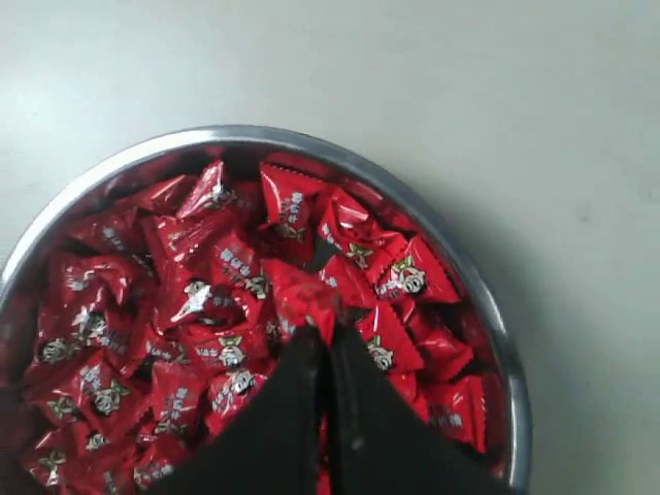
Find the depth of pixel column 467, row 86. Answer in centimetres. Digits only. 22.1
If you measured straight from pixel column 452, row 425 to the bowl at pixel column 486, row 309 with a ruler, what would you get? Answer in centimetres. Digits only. 5.3
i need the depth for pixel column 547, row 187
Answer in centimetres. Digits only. 21.3
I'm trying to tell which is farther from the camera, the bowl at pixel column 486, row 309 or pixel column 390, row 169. pixel column 390, row 169
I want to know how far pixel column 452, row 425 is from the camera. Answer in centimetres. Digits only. 20.1
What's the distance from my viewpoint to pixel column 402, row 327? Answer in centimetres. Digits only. 20.4
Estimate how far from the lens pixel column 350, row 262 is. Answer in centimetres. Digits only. 21.4
